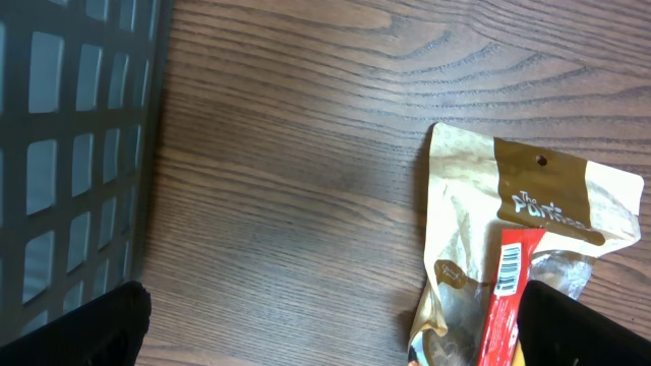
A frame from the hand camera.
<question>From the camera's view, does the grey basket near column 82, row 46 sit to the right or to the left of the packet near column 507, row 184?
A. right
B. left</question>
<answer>B.</answer>
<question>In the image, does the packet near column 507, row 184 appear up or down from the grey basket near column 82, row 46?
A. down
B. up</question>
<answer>A.</answer>
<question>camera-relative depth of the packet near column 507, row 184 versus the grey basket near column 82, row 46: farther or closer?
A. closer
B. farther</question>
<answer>B.</answer>
